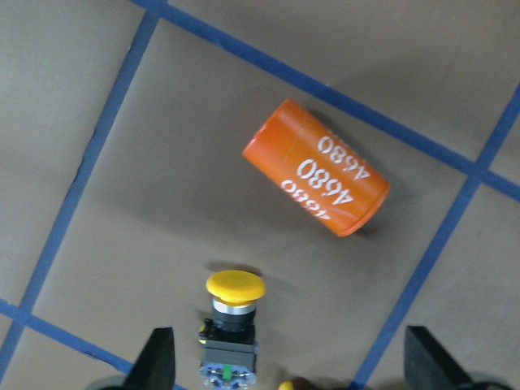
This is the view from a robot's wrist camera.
Scanning the photo from top to bottom, which of the orange cylinder seen at (309, 162) or the yellow-capped button seen at (233, 286) would you reach last? Return JSON.
Answer:
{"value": "the yellow-capped button"}
In image coordinates where y increases downward, which object has the bigger y value: the yellow-capped button seen at (233, 286) or the orange cylinder seen at (309, 162)? Return JSON.
Answer:
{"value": "the yellow-capped button"}
